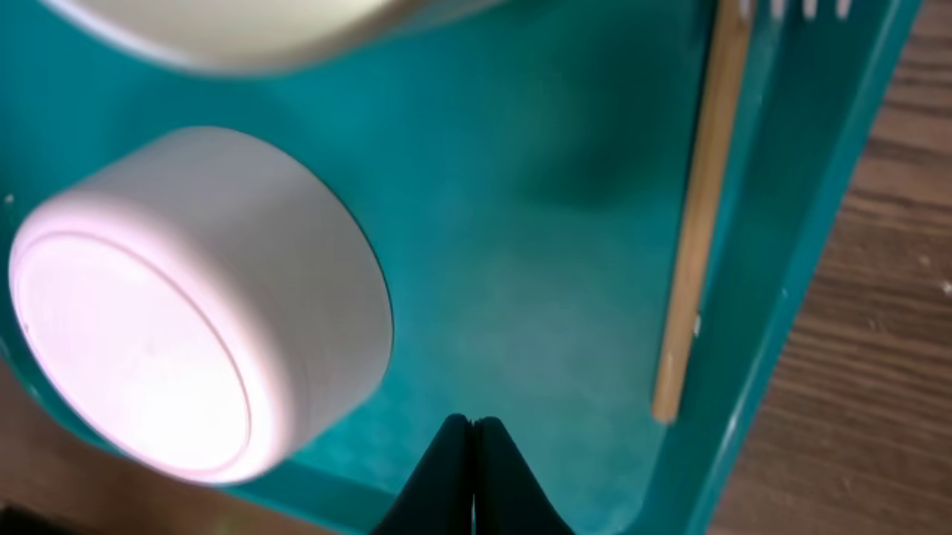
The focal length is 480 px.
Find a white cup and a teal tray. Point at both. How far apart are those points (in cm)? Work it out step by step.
White cup: pixel (200, 290), depth ~ 11.7 cm
Teal tray: pixel (494, 133), depth ~ 12.8 cm
Difference in the image plane ~ 8.3 cm
Depth difference = 12.8 - 11.7 = 1.1 cm
Distance = sqrt(difference in the image plane**2 + depth difference**2) = sqrt(8.3**2 + 1.1**2) = 8.4 cm
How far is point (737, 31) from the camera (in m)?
0.101
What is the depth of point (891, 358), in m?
0.124
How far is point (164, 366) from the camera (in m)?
0.132
